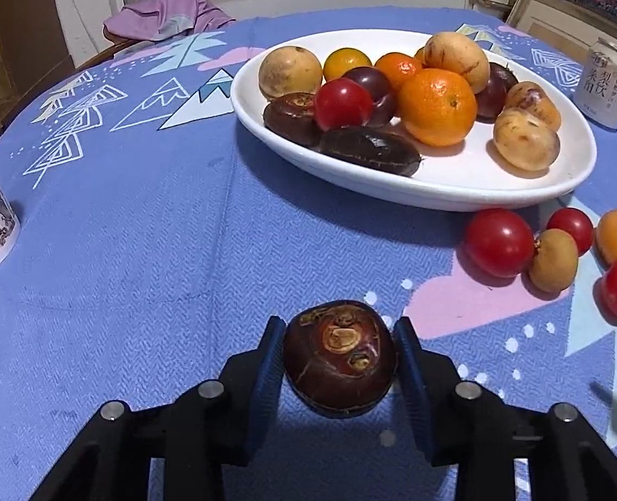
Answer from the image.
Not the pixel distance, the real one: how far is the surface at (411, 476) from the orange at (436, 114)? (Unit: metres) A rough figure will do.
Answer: Approx. 0.17 m
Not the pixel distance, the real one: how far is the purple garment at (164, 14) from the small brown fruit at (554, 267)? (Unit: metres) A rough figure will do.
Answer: Approx. 1.08 m
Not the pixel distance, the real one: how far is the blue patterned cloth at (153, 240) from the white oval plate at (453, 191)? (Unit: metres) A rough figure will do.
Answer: Approx. 0.15 m
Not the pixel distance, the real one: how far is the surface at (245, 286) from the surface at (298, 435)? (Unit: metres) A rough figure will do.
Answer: Approx. 0.07 m
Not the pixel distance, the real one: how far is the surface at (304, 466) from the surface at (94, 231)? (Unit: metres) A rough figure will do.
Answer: Approx. 0.17 m
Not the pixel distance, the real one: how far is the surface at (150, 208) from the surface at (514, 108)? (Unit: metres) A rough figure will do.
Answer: Approx. 0.23 m
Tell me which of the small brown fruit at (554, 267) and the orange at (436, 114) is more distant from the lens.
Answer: The orange
